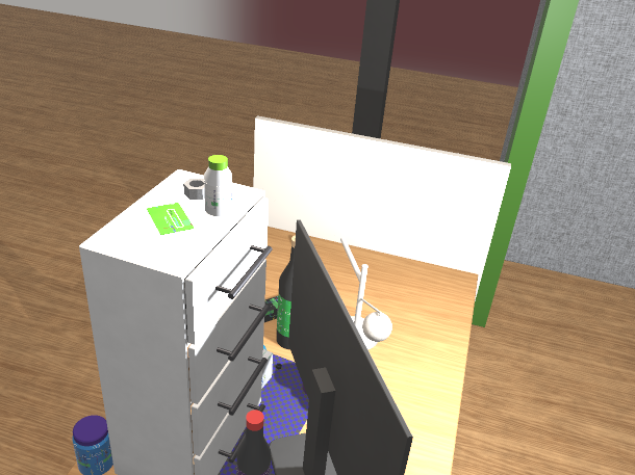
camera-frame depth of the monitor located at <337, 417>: 1.058 metres
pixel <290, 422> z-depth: 1.337 metres
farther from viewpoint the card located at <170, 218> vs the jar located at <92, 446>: The jar
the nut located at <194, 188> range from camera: 1.041 metres
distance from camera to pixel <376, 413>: 0.876 metres
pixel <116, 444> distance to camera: 1.148 metres
